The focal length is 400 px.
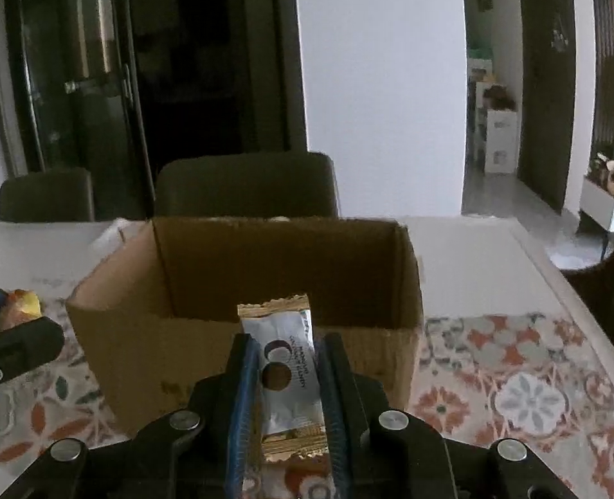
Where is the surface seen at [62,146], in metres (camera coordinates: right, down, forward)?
(-1.213, -0.506, 1.657)

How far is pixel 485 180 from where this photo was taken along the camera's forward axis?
319.6cm

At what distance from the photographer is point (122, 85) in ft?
4.844

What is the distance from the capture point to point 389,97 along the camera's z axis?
4.310 ft

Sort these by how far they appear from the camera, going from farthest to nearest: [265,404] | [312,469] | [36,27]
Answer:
1. [36,27]
2. [312,469]
3. [265,404]

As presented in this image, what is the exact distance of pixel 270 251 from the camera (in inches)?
13.73

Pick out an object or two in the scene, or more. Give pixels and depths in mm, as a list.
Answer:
- pouch (21,305): 140 mm
- white table (467,258): 560 mm

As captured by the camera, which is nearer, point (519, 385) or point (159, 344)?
point (159, 344)

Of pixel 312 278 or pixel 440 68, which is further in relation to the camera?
pixel 440 68

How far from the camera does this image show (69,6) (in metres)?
1.320

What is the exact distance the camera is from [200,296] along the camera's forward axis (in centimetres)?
38.4

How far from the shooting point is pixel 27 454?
10.48 inches

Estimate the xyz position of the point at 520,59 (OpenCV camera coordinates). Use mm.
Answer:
(1893, -1635, 2817)

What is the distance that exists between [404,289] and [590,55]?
255.2cm

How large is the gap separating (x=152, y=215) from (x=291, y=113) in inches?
33.15

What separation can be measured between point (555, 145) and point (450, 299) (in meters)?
2.757

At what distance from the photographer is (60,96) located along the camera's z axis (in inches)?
60.39

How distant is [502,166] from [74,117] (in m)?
3.329
